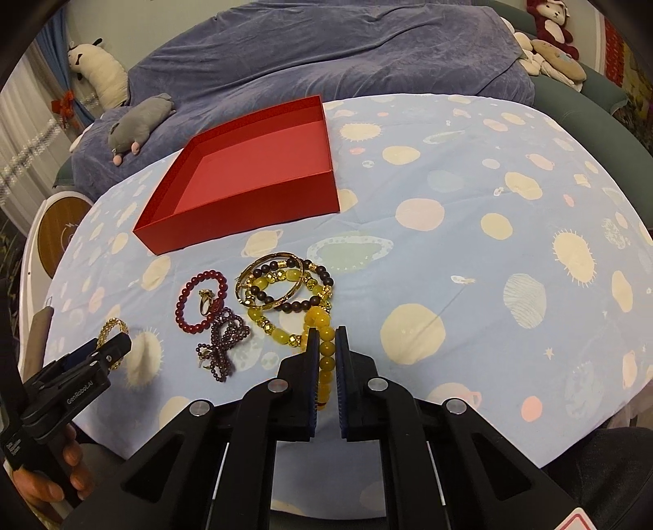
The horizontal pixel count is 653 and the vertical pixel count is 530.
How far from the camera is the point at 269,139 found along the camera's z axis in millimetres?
366

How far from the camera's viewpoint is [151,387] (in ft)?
0.58

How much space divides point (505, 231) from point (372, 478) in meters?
0.23

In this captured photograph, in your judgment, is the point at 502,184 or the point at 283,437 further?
the point at 502,184

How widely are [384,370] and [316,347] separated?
71mm

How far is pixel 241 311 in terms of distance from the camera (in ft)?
0.67

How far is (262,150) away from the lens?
0.35 meters

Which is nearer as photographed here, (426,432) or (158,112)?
(426,432)

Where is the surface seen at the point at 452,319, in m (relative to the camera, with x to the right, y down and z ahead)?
(0.090, 0.032, 0.165)

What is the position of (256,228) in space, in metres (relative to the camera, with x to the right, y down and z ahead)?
(-0.074, -0.048, 0.251)

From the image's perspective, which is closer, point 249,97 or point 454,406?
point 454,406

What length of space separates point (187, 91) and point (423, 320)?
61.73 inches

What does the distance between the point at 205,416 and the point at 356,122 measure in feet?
1.34

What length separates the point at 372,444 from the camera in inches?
5.17

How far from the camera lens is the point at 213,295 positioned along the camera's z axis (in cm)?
21.8

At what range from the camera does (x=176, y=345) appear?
19.8 cm

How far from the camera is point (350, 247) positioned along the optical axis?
0.22 metres
